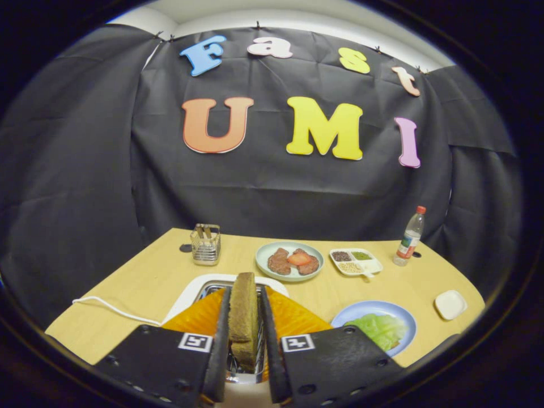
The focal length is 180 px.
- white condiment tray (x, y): (355,260)
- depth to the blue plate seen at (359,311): 289 mm
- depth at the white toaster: 172 mm
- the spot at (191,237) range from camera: 445 mm
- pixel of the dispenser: dispenser not found
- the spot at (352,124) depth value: 730 mm
